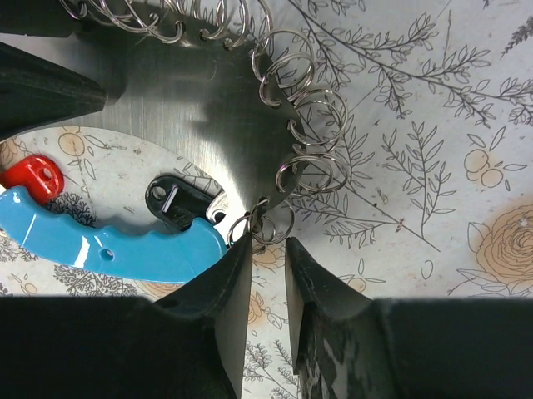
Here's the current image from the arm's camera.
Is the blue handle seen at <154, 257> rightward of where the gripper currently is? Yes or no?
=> no
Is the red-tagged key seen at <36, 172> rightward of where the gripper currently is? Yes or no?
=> no
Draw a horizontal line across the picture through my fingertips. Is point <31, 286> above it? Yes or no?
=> no
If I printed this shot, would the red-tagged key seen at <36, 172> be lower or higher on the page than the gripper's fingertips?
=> higher
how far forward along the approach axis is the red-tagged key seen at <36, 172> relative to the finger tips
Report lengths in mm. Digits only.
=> 29
